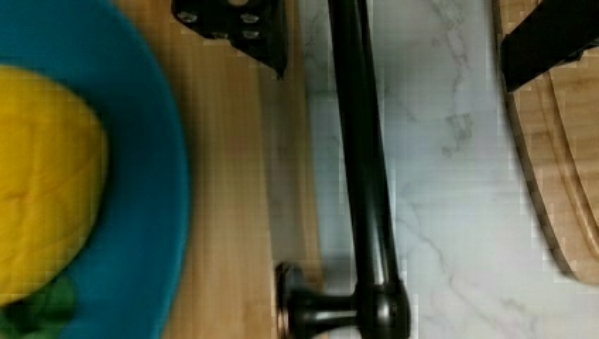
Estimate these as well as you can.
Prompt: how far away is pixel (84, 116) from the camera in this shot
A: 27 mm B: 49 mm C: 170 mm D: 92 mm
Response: C

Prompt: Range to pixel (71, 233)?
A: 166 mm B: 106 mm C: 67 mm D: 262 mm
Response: A

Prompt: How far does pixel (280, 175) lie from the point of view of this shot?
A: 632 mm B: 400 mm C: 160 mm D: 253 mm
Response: D

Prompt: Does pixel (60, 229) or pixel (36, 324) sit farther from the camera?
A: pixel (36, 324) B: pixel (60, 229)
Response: A

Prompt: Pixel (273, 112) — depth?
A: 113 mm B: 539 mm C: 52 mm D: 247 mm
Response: D

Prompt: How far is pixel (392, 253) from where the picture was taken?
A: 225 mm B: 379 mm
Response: A

